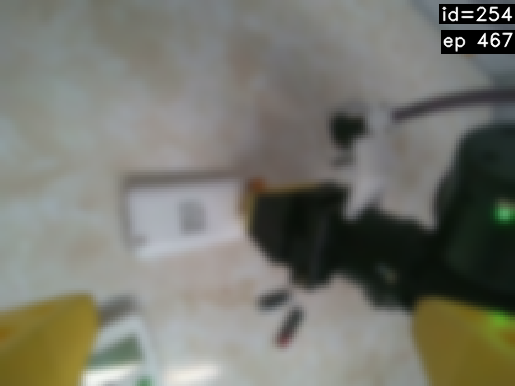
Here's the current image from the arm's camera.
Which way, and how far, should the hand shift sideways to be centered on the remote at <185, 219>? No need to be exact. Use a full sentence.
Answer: Measured left/right from the fingertips, the remote at <185, 219> sits 5 centimeters left.
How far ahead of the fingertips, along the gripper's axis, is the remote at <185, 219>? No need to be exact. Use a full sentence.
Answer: The forward offset of the remote at <185, 219> from the gripper's fingertips along the gripper's pointing direction is 14 centimeters.
